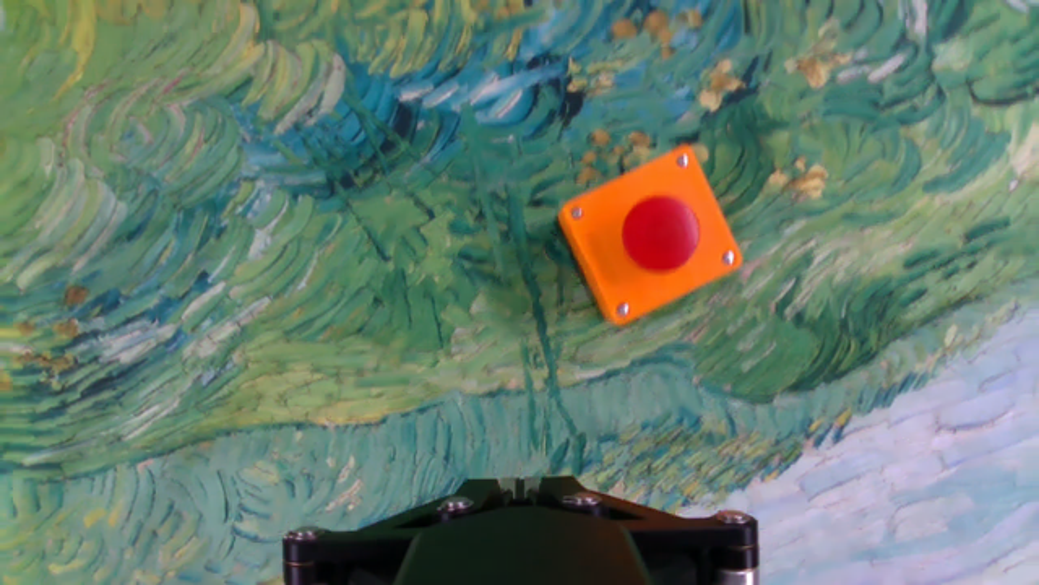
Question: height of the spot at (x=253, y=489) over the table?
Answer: Its height is 0.0 centimetres.

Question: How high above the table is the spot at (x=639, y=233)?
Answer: It's 8.1 centimetres up.

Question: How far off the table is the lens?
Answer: The camera is at 45.6 centimetres.

